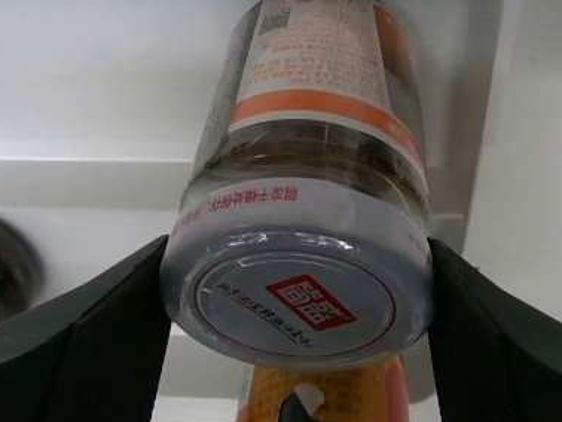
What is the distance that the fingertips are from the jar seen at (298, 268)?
approx 3.5 cm
